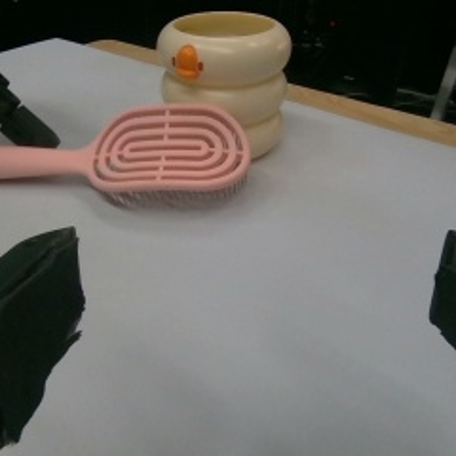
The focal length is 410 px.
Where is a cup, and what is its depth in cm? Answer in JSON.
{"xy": [221, 48], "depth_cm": 28.2}
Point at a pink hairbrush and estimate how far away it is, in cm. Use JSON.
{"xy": [168, 156], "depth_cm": 28.8}
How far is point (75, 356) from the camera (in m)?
0.204
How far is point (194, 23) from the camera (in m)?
0.336
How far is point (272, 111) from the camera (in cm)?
32.2
